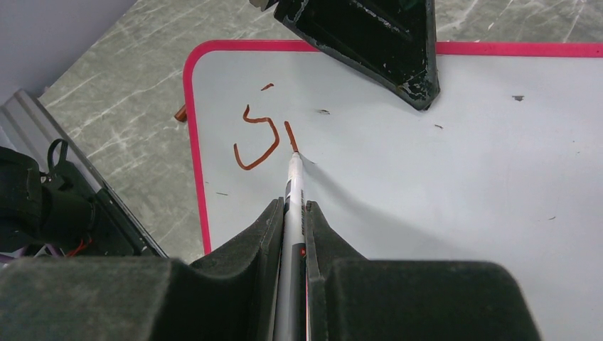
distance from camera to the marker at column 294, row 185? Report lengths in millimetres. Number only. -> 157
distance from camera to the spot at pixel column 238, row 172? Report lengths in millimetres. Number only. -> 198
distance from camera to the spot at pixel column 498, row 184? Report lengths in millimetres. Number only. -> 165
distance from camera to the spot at pixel column 65, row 16? Report lengths in millimetres. Number only. -> 496
distance from camera to the spot at pixel column 136, row 219? Report lengths in millimetres. Number only. -> 386
distance from camera to the spot at pixel column 220, row 138? Report lengths in millimetres. Number only. -> 195
What's the distance from my viewpoint to the spot at pixel column 226, row 179? Report lengths in millimetres. Number only. -> 201
